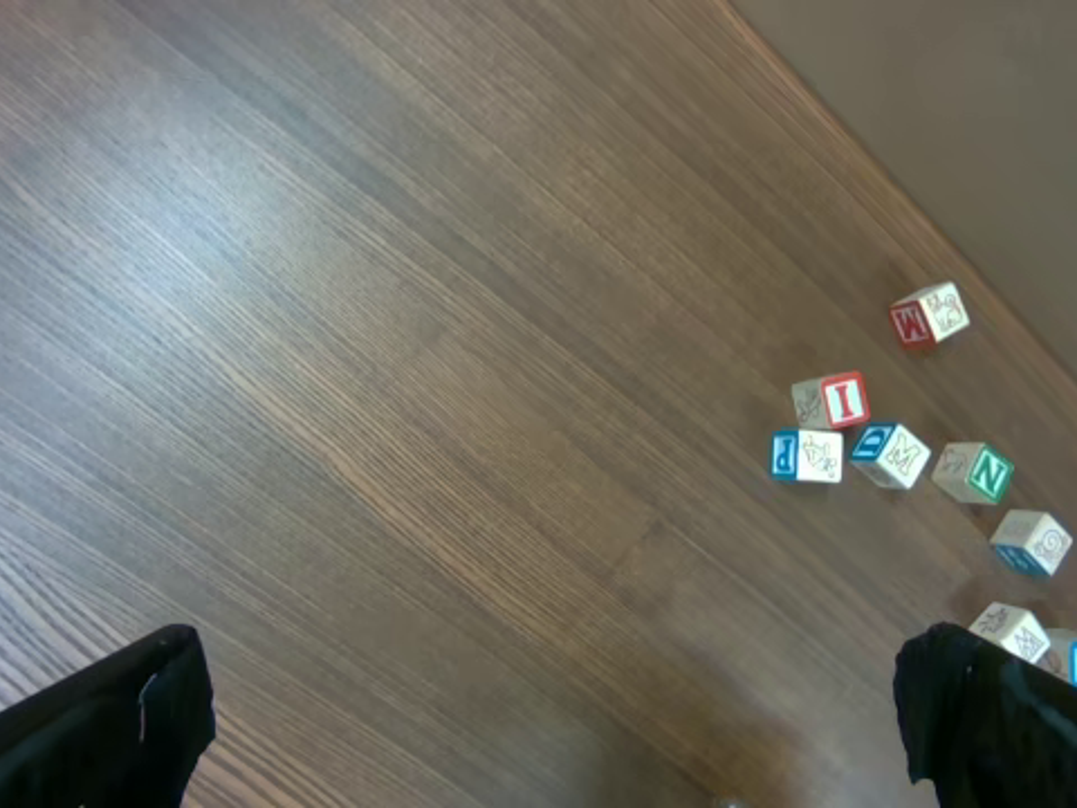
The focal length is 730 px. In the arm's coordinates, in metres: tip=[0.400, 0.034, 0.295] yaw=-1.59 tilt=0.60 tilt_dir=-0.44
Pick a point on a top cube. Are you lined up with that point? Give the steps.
Top cube: at (927, 315)
Spot straight below the gripper: (407, 513)
Error right in the picture: about 0.316 m
Error up in the picture: about 0.124 m
Picture right, in the arm's axes = (cos(yaw), sin(yaw)) = (cos(-1.59), sin(-1.59)) = (-0.019, -1.000)
Picture up, in the arm's axes = (-sin(yaw), cos(yaw)) = (1.000, -0.019)
Move = error right * picture right + error up * picture up = 0.316 * (-0.019, -1.000) + 0.124 * (1.000, -0.019) = (0.118, -0.318) m
Goal = tip + move = (0.400, 0.034) + (0.118, -0.318) = (0.518, -0.284) m
Length of the move = sqrt(0.118^2 + (-0.318)^2) = 0.339 m
Lined up (within 0.02 m)? 0.339 >= 0.02, so no
